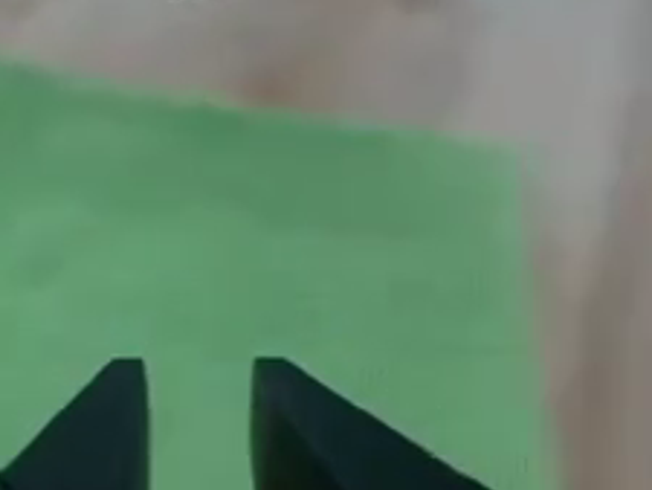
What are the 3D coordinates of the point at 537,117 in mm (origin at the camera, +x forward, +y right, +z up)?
(316, 64, 40)

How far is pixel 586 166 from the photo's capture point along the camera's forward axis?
0.30m

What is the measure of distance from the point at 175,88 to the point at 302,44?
0.05 metres

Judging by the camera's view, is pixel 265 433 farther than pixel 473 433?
No

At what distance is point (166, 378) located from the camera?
0.21 meters

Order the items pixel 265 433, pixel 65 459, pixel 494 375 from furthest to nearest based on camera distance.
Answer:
1. pixel 494 375
2. pixel 265 433
3. pixel 65 459

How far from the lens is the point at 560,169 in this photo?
0.983 feet

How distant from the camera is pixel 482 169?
29.3cm

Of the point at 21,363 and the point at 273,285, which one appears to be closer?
the point at 21,363

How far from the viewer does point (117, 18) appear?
1.036 feet

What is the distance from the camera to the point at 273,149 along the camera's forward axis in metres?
0.28

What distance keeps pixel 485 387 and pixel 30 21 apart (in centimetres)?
18.9

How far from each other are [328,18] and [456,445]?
0.17 meters

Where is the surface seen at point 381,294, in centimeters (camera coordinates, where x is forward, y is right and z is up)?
(24.7, 1.3, -1.3)

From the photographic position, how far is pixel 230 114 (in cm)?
28.9

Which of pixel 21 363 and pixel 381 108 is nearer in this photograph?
pixel 21 363

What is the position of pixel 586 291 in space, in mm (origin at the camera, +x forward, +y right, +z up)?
(263, 65, -12)

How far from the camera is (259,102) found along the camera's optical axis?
0.971 ft

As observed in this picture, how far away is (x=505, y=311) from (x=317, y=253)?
0.05m

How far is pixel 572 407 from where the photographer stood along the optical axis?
0.23m

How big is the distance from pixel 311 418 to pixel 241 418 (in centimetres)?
12.6

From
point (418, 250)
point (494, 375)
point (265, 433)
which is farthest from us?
point (418, 250)

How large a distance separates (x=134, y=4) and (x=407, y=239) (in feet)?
0.44
